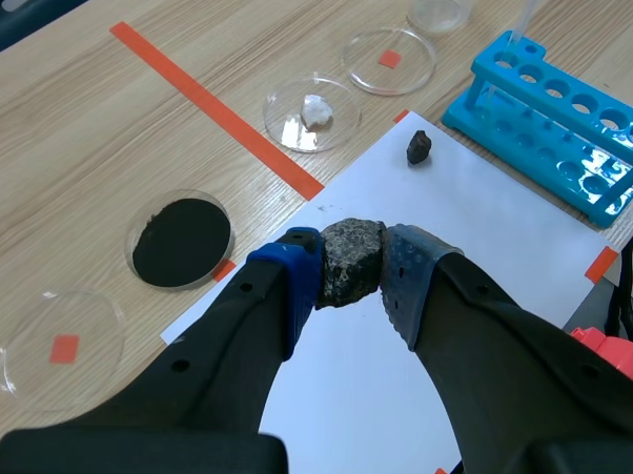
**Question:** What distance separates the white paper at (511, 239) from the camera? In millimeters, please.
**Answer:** The camera is 325mm from the white paper at (511, 239).

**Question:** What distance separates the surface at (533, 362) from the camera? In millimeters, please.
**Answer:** The camera is 77mm from the surface at (533, 362).

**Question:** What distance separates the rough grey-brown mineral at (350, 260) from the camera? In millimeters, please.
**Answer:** The camera is 136mm from the rough grey-brown mineral at (350, 260).

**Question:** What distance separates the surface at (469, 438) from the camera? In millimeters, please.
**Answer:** The camera is 99mm from the surface at (469, 438).

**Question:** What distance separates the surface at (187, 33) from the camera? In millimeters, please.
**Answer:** The camera is 448mm from the surface at (187, 33).

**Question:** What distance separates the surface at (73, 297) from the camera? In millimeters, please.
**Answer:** The camera is 319mm from the surface at (73, 297).

